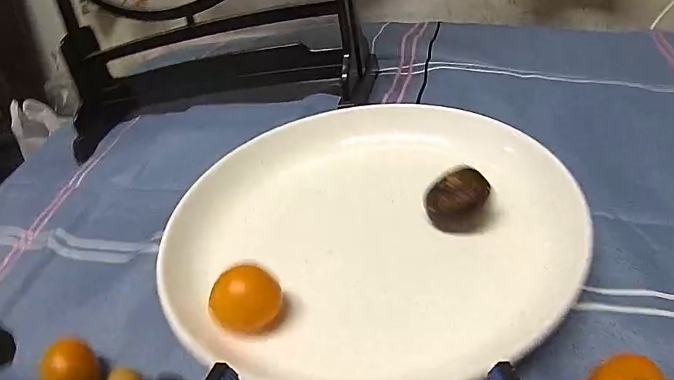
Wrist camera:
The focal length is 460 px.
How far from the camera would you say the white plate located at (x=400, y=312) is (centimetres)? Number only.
24.0
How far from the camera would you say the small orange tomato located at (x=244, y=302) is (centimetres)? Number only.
22.5
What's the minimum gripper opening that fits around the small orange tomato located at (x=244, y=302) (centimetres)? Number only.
3.7
